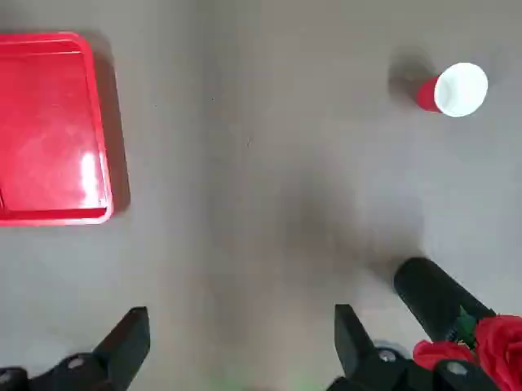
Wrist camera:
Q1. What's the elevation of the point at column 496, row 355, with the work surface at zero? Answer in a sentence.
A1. Relative to the work surface, the height of the point at column 496, row 355 is 31.3 cm.

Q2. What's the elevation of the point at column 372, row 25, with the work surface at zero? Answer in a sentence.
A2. Relative to the work surface, the height of the point at column 372, row 25 is 0.0 cm.

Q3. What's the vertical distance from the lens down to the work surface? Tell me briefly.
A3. The camera is 58.2 cm above the work surface.

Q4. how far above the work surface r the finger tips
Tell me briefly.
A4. The fingertips are 44.2 cm off the work surface.

